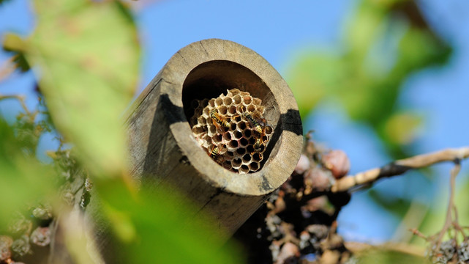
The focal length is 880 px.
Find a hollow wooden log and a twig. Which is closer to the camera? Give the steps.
Hollow wooden log: at (180, 144), depth ~ 41.8 cm
Twig: at (450, 206), depth ~ 55.5 cm
Compare the depths: 41.8 < 55.5
Closer to the camera: hollow wooden log
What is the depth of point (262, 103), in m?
0.495
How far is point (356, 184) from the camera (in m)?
0.590
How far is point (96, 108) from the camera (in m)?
0.312
